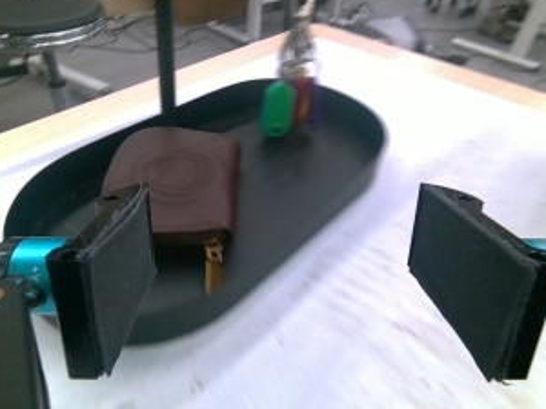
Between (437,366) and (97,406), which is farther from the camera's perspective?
(437,366)

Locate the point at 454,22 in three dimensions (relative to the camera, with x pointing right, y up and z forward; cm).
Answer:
(127.9, 129.2, 287.5)

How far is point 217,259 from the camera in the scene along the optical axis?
0.234 metres

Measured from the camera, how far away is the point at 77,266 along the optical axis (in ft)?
0.217

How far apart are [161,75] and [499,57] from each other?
8.684ft

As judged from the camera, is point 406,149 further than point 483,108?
No

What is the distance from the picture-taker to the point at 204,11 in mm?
2365

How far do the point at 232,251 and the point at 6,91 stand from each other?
6.091 feet

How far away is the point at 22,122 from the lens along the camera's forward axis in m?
1.472

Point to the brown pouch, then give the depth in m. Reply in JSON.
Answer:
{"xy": [175, 180], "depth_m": 0.252}

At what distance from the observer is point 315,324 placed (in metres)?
0.218

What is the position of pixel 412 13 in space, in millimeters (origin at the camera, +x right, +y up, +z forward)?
(1016, 1403, 2957)

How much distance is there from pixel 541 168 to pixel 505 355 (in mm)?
345

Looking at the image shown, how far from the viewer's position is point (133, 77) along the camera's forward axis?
1.804 metres

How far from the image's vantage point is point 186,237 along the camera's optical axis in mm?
228

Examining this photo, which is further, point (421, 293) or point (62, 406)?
point (421, 293)

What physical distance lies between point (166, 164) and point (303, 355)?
148mm

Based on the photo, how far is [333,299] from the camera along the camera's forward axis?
232 millimetres
